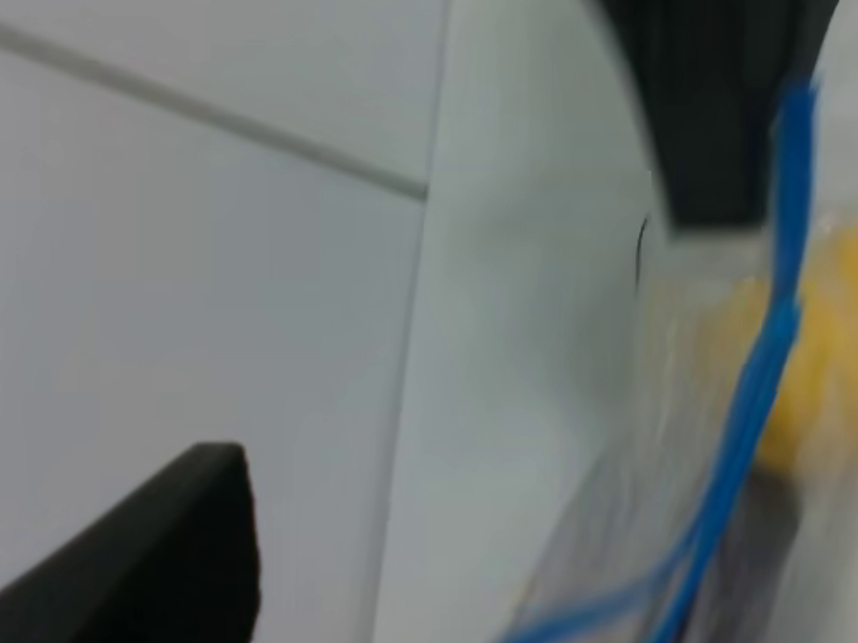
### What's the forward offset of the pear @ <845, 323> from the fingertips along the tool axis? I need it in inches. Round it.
~9 in

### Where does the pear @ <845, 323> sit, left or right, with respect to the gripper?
right

